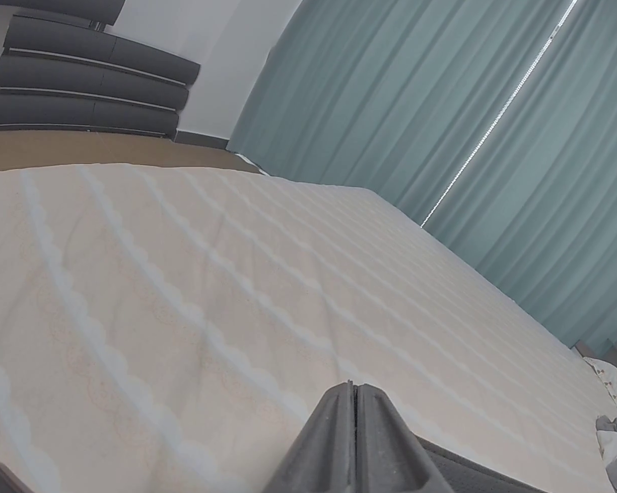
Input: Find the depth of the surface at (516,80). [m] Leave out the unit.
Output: 1.035
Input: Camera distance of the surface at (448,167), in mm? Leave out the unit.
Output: 1351
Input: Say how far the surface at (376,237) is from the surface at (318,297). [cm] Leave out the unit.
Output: 37.2
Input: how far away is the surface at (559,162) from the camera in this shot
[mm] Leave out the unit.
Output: 974
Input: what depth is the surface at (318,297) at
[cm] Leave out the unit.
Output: 31.5
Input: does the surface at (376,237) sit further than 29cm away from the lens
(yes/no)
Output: yes
